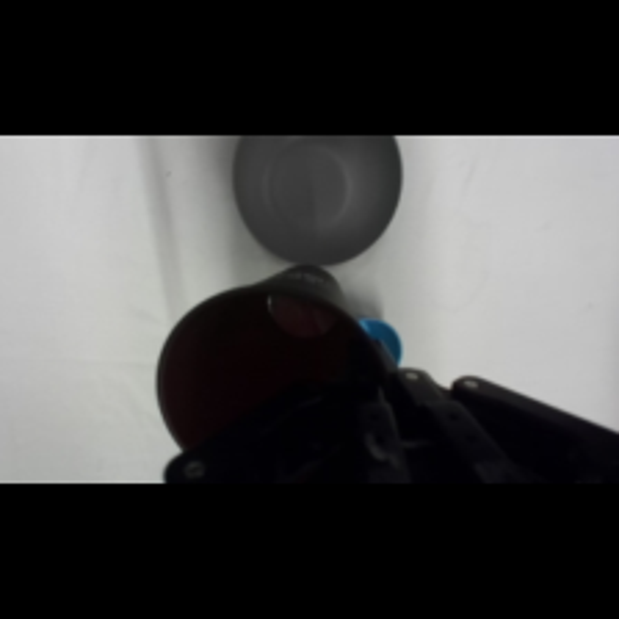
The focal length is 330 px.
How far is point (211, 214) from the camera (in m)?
0.394
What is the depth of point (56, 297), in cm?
39.3
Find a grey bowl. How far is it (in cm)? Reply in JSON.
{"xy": [316, 192], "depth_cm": 39.4}
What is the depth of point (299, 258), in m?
0.369
